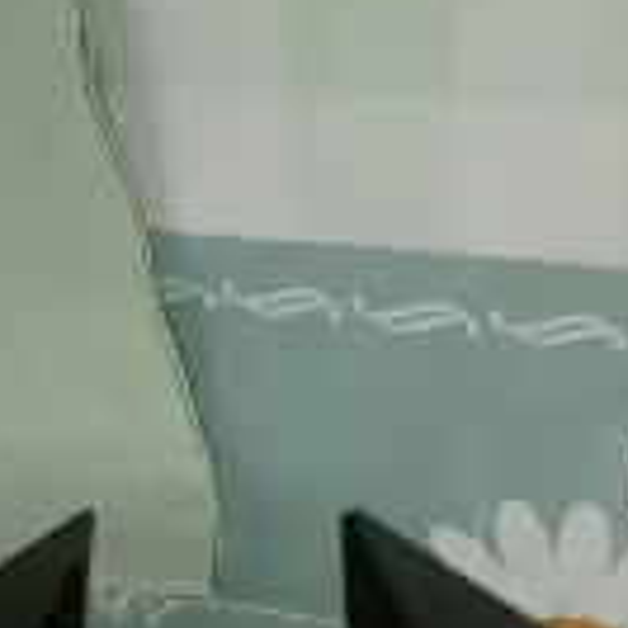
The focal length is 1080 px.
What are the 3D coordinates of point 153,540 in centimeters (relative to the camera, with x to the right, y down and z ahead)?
(-5.2, 7.4, 34.8)

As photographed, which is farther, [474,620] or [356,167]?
[356,167]

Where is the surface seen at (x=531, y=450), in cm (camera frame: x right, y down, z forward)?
(5.9, 3.7, 30.1)

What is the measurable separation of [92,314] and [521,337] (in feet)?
0.398

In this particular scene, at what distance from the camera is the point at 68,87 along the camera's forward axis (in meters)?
0.281

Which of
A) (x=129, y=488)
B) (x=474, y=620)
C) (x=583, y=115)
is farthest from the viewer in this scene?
(x=129, y=488)

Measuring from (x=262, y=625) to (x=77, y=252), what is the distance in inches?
5.50

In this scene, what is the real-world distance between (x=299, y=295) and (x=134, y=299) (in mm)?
49

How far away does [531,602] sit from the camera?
325mm

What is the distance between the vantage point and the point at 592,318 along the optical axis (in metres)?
0.281

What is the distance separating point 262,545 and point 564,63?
0.171 m

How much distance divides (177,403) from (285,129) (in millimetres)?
94

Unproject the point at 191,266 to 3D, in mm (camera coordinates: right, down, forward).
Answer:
(-34, -13, 299)

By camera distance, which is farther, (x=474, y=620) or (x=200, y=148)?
(x=200, y=148)

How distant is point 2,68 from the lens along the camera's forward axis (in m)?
0.282

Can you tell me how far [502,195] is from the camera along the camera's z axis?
0.888 feet

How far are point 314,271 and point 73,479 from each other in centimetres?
11.4

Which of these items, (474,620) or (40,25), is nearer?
(474,620)

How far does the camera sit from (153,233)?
29.6 centimetres

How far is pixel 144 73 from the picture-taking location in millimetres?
274

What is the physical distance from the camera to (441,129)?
26.6 centimetres

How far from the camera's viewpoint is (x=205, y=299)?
30.3 cm

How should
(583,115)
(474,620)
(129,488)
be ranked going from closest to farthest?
1. (474,620)
2. (583,115)
3. (129,488)
